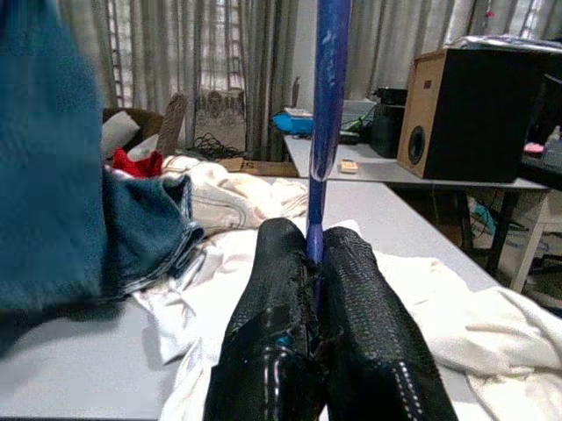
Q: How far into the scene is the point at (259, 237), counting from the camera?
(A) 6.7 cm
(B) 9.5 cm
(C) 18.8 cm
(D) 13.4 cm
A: B
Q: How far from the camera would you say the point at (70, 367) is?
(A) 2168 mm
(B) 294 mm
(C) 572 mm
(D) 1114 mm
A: B
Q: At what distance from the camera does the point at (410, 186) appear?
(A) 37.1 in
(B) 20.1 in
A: A
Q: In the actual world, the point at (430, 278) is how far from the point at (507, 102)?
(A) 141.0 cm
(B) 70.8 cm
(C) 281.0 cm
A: B
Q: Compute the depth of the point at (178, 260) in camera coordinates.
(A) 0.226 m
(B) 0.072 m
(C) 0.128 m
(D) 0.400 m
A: D
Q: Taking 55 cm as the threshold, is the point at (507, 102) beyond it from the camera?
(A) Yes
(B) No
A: A
